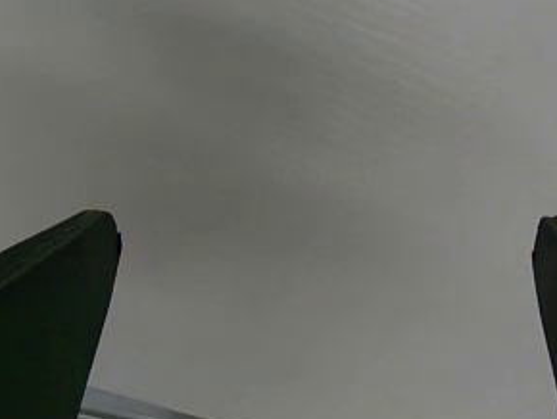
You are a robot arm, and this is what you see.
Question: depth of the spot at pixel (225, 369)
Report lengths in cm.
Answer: That's 35.7 cm.

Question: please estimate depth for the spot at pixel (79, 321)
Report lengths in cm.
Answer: I'd say 13.8 cm.

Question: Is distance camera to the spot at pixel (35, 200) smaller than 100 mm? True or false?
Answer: False.

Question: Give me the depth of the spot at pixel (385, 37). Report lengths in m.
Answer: 0.276 m from the camera.

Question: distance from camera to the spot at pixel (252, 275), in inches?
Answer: It's about 13.0 in away.

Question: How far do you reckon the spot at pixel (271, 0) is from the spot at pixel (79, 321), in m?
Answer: About 0.166 m apart.

